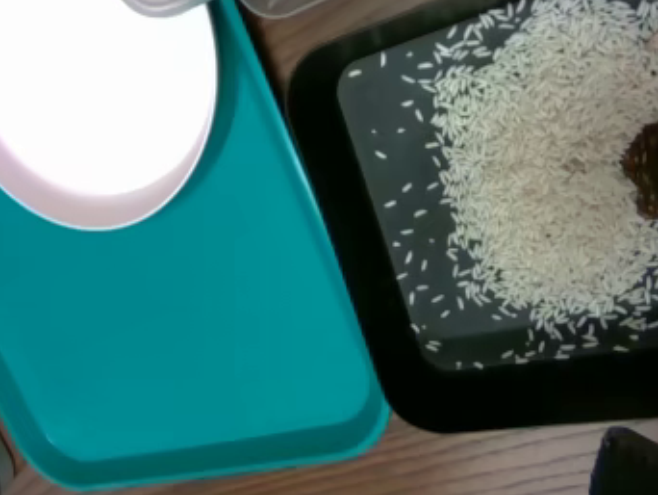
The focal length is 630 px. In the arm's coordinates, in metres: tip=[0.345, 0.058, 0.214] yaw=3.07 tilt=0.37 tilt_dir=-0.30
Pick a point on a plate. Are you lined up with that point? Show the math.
Plate: at (75, 78)
Where the gripper would land: (462, 156)
Error right in the image: about -0.214 m
Error up in the image: about 0.026 m
Image right, in the arm's axes = (cos(yaw), sin(yaw)) = (cos(3.07), sin(3.07)) = (-0.997, 0.072)
Image up, in the arm's axes = (-sin(yaw), cos(yaw)) = (-0.072, -0.997)
Move = error right * image right + error up * image up = -0.214 * (-0.997, 0.072) + 0.026 * (-0.072, -0.997) = (0.211, -0.041) m
New position = tip + move = (0.345, 0.058) + (0.211, -0.041) = (0.556, 0.017) m
Distance to move = sqrt(0.211^2 + (-0.041)^2) = 0.215 m
Lined up (within 0.02 m)? 0.215 >= 0.02, so no
